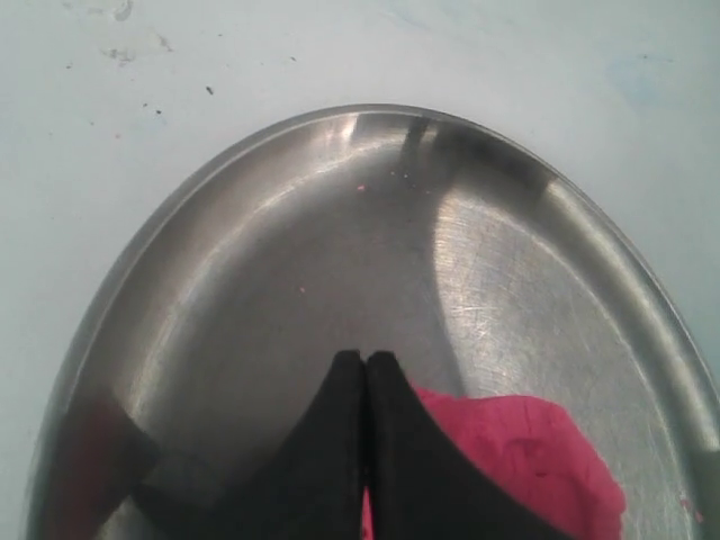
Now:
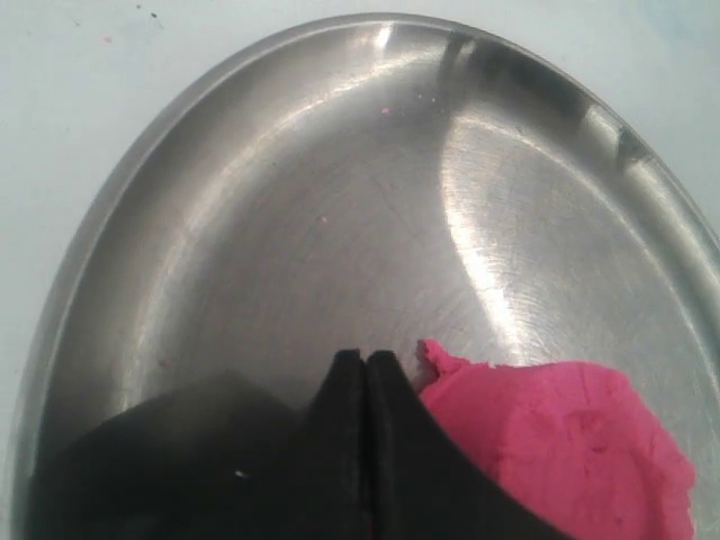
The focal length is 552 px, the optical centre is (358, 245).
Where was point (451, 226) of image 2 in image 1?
[421, 290]
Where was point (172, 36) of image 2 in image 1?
[173, 129]
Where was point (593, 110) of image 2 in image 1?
[552, 183]
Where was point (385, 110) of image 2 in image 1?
[361, 187]
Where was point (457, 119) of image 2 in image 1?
[428, 193]
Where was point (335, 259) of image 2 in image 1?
[312, 325]
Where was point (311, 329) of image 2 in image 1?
[288, 391]
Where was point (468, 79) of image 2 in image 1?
[437, 157]
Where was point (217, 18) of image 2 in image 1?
[213, 111]
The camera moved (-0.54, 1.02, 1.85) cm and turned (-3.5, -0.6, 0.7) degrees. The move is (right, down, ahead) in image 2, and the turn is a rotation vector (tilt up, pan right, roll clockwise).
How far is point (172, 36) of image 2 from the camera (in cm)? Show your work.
Same point in image 1: (173, 129)
Lens distortion: small
Corrected for the turn = (173, 129) rotated by (3.5, 0.6, -0.7) degrees = (175, 96)
Disparity in y = 96 - 36 = 60 px
Pixels from centre = 96 - 245 = -149 px
Depth = (focal length * move down - pixels from centre * move ahead) / disparity = (552 * 1.02 - (-149) * 1.85) / 60 = (563.04 - (-275.65)) / 60 = 838.69 / 60 = 14.0 cm
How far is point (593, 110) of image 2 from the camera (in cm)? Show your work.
Same point in image 1: (552, 183)
Lens distortion: small
Corrected for the turn = (552, 183) rotated by (3.5, 0.6, -0.7) degrees = (559, 146)
Disparity in y = 146 - 110 = 36 px
Pixels from centre = 146 - 245 = -99 px
Depth = (focal length * move down - pixels from centre * move ahead) / disparity = (552 * 1.02 - (-99) * 1.85) / 36 = (563.04 - (-183.15)) / 36 = 746.19 / 36 = 20.7 cm
